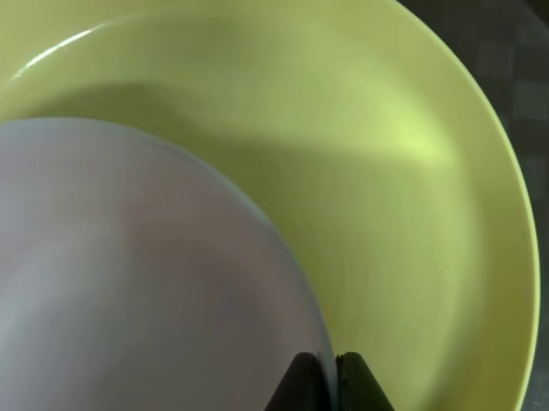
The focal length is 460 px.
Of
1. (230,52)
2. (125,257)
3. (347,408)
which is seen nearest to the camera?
(347,408)

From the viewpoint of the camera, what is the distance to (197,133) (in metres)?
0.147

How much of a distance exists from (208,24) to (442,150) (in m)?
0.084

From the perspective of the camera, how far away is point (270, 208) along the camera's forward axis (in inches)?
5.50

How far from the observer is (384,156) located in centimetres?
13.8

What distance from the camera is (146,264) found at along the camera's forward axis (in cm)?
12.6

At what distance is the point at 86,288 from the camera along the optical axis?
127 millimetres

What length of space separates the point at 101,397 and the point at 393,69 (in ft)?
0.408

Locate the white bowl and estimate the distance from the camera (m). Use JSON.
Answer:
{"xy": [82, 299], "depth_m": 0.127}

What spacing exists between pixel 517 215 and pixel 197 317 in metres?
0.092

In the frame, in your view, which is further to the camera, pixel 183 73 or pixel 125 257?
pixel 183 73

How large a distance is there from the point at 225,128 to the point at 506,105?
0.089m

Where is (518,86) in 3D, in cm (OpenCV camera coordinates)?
(7.8, -3.8, 13.9)

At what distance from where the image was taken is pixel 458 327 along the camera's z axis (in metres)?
0.126

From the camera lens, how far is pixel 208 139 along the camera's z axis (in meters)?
0.146

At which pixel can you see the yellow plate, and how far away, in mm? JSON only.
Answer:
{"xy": [431, 173], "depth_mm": 135}

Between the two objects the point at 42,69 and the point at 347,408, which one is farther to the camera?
the point at 42,69

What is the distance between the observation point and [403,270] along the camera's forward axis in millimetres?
131

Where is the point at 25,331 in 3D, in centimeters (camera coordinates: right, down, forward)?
(-6.6, 3.4, 12.8)
